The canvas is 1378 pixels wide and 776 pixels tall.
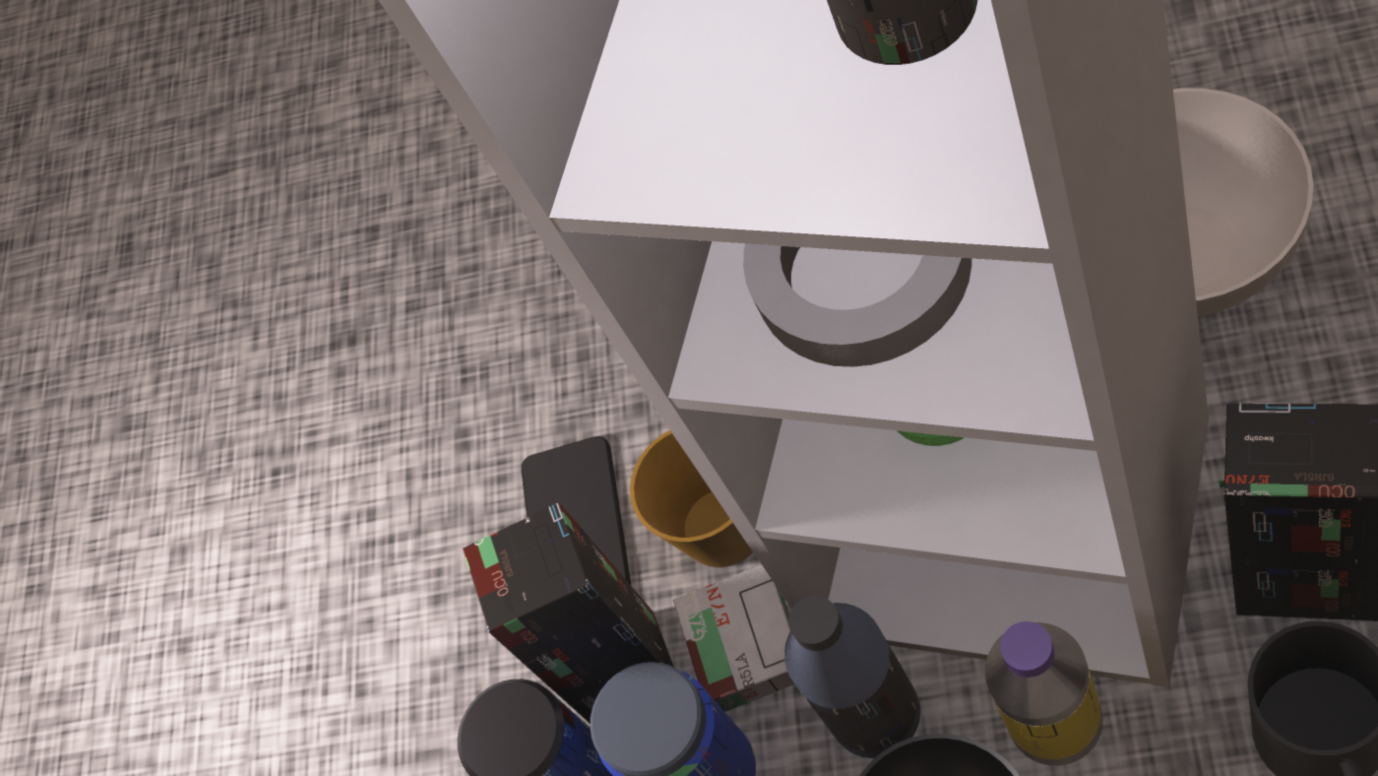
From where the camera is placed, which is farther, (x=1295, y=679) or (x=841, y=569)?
(x=841, y=569)

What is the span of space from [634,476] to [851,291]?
14.12 inches

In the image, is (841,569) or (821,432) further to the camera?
(841,569)

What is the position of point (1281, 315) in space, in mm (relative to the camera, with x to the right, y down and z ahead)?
(412, -50, 1268)

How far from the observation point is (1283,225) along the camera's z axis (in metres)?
1.270

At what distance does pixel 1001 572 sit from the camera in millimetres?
1229

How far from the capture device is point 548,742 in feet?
3.805

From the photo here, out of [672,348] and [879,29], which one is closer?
[879,29]

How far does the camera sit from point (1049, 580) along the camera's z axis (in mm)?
1216

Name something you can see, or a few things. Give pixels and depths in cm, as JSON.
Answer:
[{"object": "box", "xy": [737, 637], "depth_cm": 124.6}]

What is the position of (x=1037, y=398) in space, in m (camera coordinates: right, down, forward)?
(0.170, 0.005, 0.889)

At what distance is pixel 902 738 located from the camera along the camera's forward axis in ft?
3.912

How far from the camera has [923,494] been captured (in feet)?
3.535

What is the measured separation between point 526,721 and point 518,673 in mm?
143

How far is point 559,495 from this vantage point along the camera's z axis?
1362 mm

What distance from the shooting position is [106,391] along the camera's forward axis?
155.1cm

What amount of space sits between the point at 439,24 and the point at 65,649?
907mm

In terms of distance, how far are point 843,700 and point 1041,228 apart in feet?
1.499
